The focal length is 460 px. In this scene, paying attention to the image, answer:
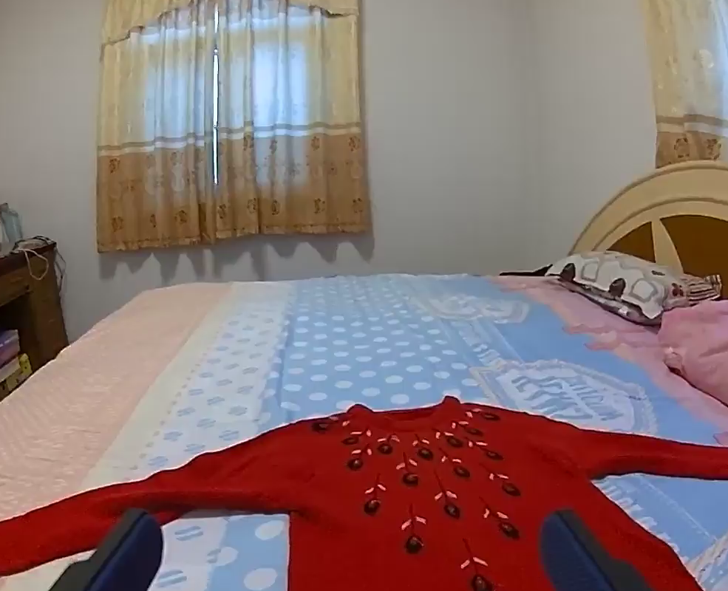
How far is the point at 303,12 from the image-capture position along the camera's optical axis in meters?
2.102

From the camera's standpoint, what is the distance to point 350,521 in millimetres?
408

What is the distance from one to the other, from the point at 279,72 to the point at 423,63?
76.7cm

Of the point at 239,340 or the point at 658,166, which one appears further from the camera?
the point at 658,166

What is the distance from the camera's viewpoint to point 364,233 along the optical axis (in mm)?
2443

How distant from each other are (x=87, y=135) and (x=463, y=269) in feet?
7.473

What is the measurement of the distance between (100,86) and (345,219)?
1604 millimetres

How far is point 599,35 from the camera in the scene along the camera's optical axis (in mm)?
1605

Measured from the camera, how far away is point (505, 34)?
2.231 meters

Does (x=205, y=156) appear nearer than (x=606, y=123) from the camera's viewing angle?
No

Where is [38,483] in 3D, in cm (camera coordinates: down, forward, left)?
(22.4, 43.7, 43.0)

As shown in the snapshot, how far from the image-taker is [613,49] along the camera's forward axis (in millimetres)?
1530

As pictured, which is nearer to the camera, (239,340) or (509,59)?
(239,340)

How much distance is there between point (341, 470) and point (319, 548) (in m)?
0.140

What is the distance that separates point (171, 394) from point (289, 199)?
1733 millimetres

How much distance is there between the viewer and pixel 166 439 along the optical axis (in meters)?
0.578

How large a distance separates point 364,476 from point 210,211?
6.711 feet

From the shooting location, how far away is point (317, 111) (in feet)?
7.357

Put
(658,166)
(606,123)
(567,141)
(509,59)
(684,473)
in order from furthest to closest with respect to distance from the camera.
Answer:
(509,59) → (567,141) → (606,123) → (658,166) → (684,473)

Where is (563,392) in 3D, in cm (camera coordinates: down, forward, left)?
(15.8, 72.5, -35.3)

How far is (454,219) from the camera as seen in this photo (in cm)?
246.2

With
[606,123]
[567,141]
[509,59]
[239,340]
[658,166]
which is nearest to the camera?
[239,340]

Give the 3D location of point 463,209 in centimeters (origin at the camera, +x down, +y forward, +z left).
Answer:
(-49.2, 245.1, -55.1)
